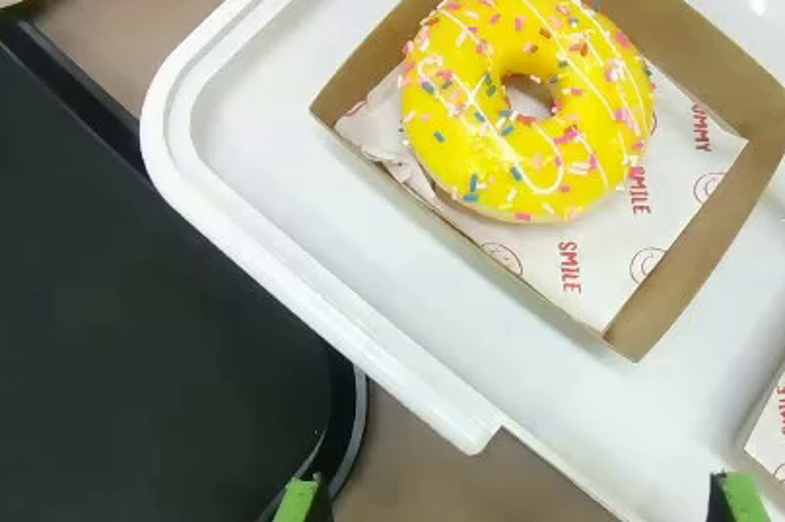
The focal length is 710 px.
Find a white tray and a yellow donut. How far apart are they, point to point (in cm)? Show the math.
White tray: pixel (243, 162), depth ≈ 22.9 cm
Yellow donut: pixel (511, 163), depth ≈ 21.3 cm
Difference in the image plane ≈ 9.0 cm
Depth difference = 22.9 − 21.3 = 1.6 cm
Distance = √(difference in the image plane² + depth difference²) = √(9.0² + 1.6²) = 9.1 cm
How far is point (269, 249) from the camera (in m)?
0.209
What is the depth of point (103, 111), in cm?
24.9
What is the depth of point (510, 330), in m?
0.223
